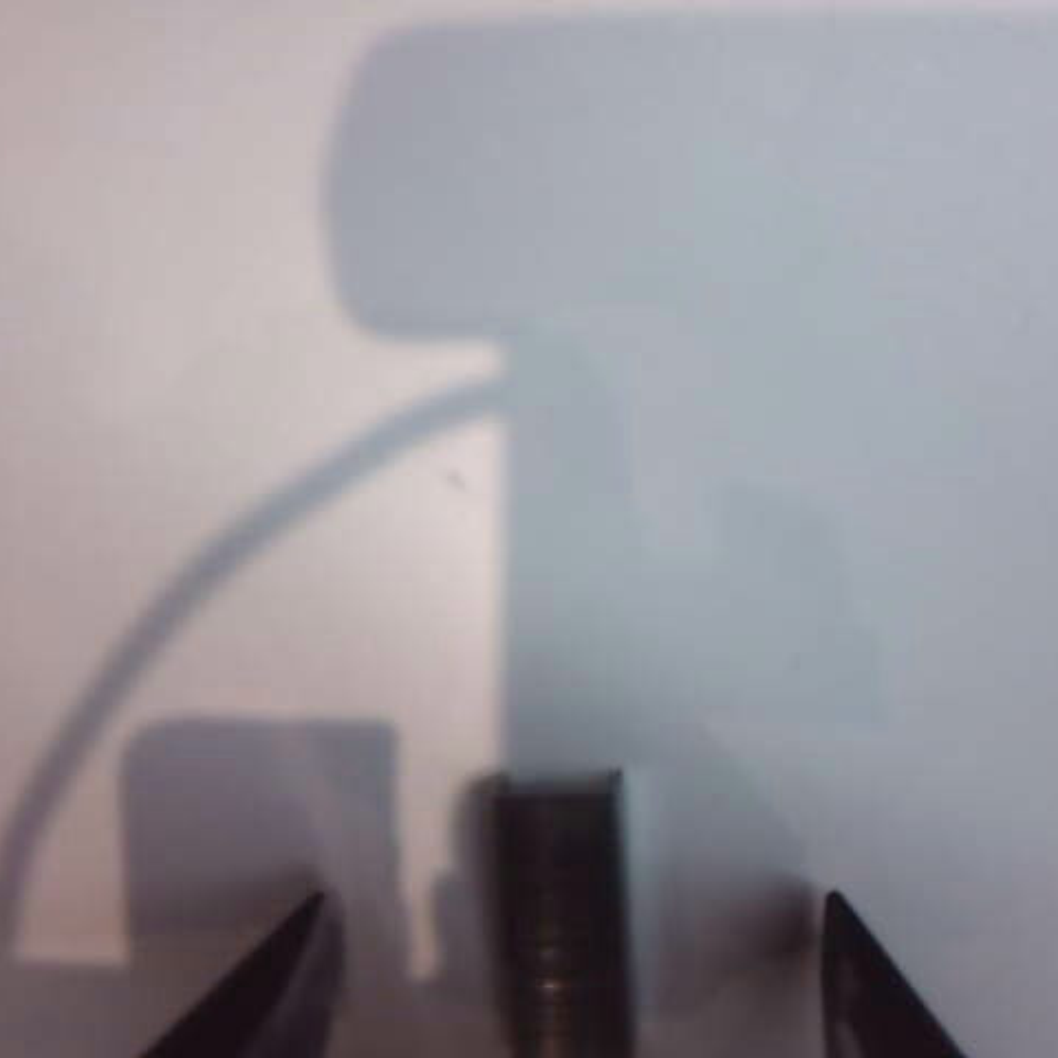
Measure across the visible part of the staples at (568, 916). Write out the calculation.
True size ≈ 1.4 cm
Edge pixels: (491, 920), (627, 913)
Size in the image = √((627 - 491)² + (920 - 913)²) = 136 px
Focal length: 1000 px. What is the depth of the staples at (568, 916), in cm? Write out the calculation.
Distance = focal length × true size / size in the image = 1000 × 1.4 / 136 = 10.3 cm
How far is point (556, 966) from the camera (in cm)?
10.0
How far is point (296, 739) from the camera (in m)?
0.105
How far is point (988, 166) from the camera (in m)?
0.092
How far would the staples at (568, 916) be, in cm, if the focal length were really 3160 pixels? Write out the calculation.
Distance = focal length × true size / size in the image = 3160 × 1.4 / 136 = 32.5 cm
